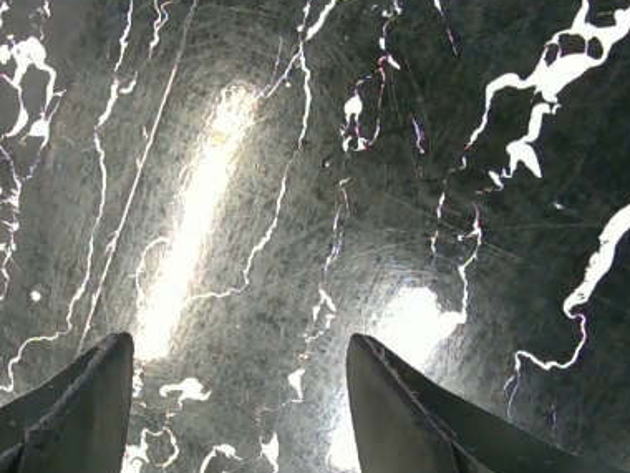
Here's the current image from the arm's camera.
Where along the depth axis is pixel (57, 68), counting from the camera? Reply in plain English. Somewhere near 0.254 metres.
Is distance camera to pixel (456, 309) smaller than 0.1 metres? No.
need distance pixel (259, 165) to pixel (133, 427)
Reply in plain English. Roughly 0.132 metres in a straight line.
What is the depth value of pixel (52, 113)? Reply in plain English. It's 0.258 metres away.
